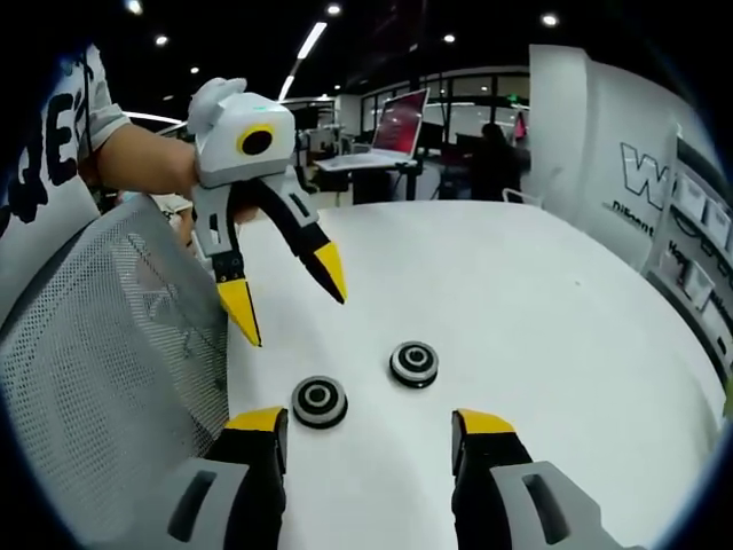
Query: Which is nearer to the camera, would you say: the surface at [313, 457] or the surface at [255, 244]?
Result: The nearer one is the surface at [313, 457].
Query: Please compute the straight-line distance between the surface at [395, 101] and the surface at [326, 118]. Give it in cm. A rough figure will do.
Result: About 433 cm.
Query: which is nearer, the surface at [326, 118] or the surface at [293, 439]
Result: That's the surface at [293, 439].
Query: the surface at [430, 163] vs the surface at [337, 88], which is further away
Result: The surface at [337, 88] is farther.
